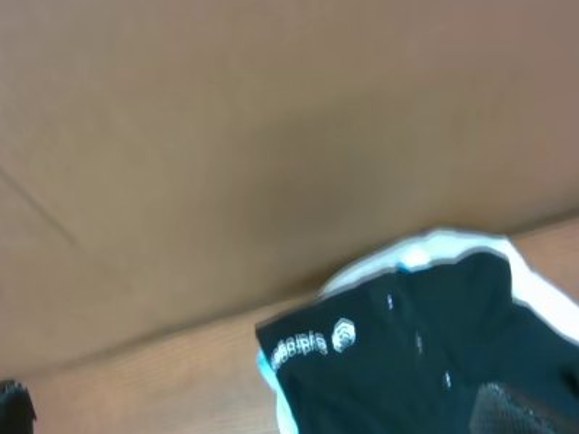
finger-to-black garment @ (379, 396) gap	31.3 cm
